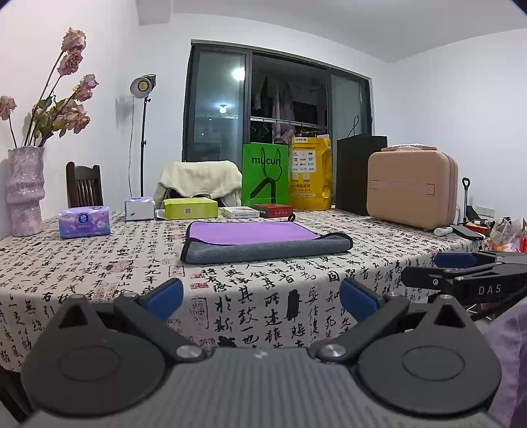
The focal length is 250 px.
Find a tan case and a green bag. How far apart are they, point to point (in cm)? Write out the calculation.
Tan case: at (412, 186), depth ~ 63.5 cm
Green bag: at (266, 162), depth ~ 95.3 cm
Gap across the image ~ 45.3 cm
Depth gap = 95.3 - 63.5 = 31.8 cm
Total distance = sqrt(gap across the image**2 + depth gap**2) = sqrt(45.3**2 + 31.8**2) = 55.3 cm
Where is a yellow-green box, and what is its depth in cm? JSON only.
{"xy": [181, 208], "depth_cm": 74.5}
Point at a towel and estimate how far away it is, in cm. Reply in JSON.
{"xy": [218, 178], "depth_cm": 173.7}
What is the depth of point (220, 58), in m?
2.20
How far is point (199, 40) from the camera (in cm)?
201.0
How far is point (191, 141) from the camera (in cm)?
227.9
